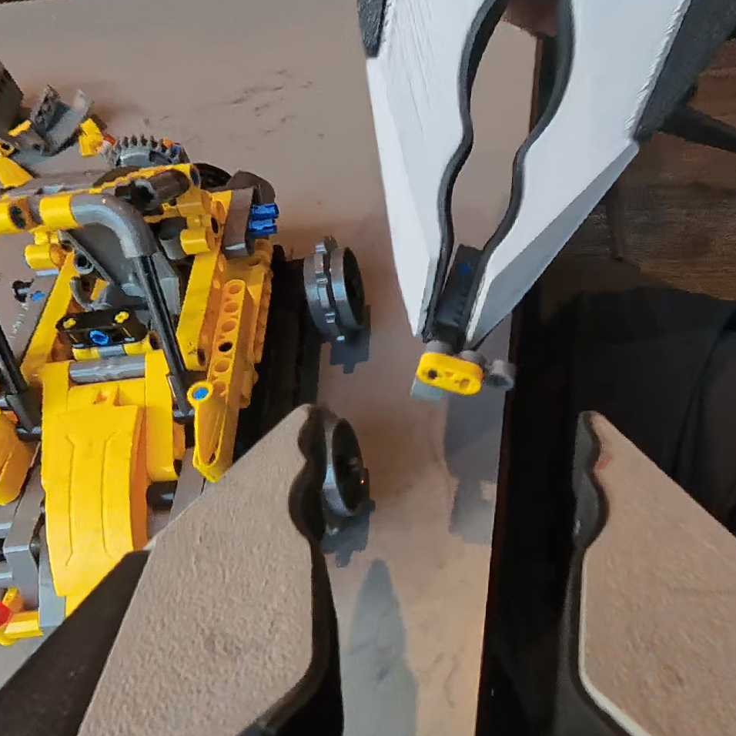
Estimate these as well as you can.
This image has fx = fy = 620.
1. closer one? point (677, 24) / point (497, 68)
Point (677, 24).
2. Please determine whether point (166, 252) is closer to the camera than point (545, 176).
No.
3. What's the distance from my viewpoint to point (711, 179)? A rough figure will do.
49 in.
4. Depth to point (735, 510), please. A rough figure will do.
10 in.
